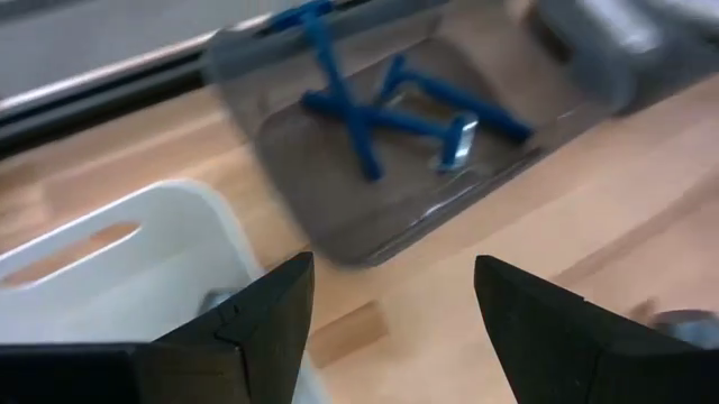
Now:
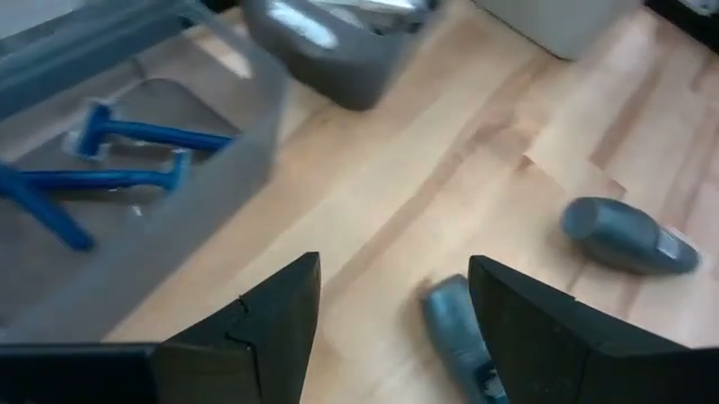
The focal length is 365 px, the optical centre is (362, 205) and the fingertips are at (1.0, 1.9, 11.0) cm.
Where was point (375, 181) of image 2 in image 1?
[616, 192]
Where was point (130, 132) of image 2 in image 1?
[424, 82]
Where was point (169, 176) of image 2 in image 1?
[455, 135]
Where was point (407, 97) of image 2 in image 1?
[667, 111]
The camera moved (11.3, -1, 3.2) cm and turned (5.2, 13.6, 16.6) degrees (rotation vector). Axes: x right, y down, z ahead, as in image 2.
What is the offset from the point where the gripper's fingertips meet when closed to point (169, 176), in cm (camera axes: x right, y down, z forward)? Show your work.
Match in image 1: (455, 135)
Lens distortion: small
With the camera's turn undone = (455, 135) rotated by (-5.2, -13.6, -16.6) degrees = (349, 159)
Parallax in x = 349 - 169 = 180 px
Pixels from centre = 349 - 362 = -13 px
Depth = (focal length × move right - pixels from centre × move ahead) / parallax = (365 × 11.3 - (-13) × 3.2) / 180 = (4124.5 - (-41.6)) / 180 = 4166.1 / 180 = 23.1 cm
Right of the camera ≈ -12.4 cm
Down from the camera ≈ -1.8 cm
Offset = (right, down, depth) - fingertips = (-12.4, -1.8, 23.1) - (1.0, 1.9, 11.0) = (-13.4, -3.7, 12.1) cm
Would closing now pinch that exact spot? no
